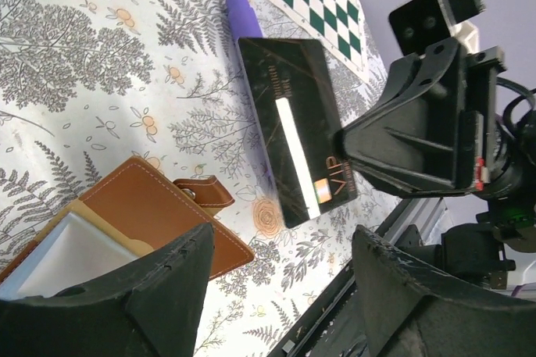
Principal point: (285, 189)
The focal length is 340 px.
(1) How would the fingertips need to move, in m along the camera axes x right, y down, z forward, to reach the dark card? Give x, y, z.
Solution: (0.003, -0.073, 0.008)
